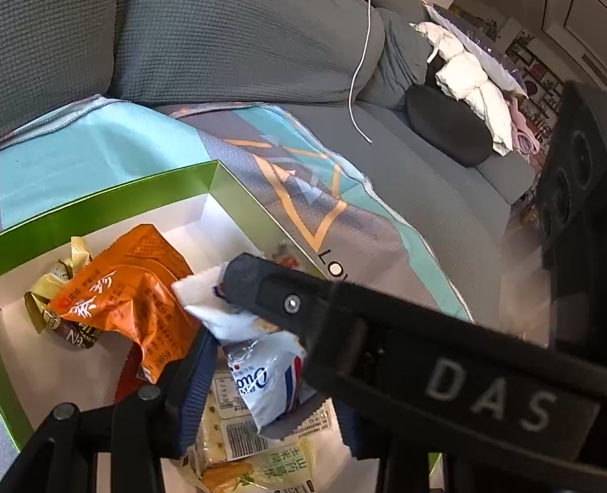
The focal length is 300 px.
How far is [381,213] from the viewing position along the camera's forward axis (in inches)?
15.99

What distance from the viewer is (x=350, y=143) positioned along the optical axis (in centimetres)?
55.1

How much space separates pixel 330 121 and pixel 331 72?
0.117m

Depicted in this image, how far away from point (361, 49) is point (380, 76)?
0.239 m

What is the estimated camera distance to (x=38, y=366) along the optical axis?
123 millimetres

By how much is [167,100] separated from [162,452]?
449mm

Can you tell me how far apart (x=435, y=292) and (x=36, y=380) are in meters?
0.421

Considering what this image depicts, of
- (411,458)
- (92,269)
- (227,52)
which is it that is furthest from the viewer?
(227,52)

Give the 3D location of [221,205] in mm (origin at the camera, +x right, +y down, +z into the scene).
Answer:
(-66, -34, 234)

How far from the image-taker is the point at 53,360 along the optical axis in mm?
132

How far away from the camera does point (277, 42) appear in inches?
16.38

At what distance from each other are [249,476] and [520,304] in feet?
8.036

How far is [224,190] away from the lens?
22.5 cm

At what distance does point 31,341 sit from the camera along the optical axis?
5.10 inches

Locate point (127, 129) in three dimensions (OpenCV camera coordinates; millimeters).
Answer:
(-207, -144, 294)

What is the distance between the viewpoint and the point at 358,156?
0.523 metres

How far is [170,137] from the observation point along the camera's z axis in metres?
0.303

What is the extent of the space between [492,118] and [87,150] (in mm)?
1237

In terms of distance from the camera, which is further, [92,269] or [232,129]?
[232,129]

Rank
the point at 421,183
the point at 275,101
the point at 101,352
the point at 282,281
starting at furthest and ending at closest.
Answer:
the point at 421,183 > the point at 275,101 > the point at 101,352 > the point at 282,281

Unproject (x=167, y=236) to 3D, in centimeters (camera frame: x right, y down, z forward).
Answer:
(-11.3, -0.9, 23.2)

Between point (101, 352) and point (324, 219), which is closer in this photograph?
point (101, 352)

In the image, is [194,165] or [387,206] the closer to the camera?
[194,165]
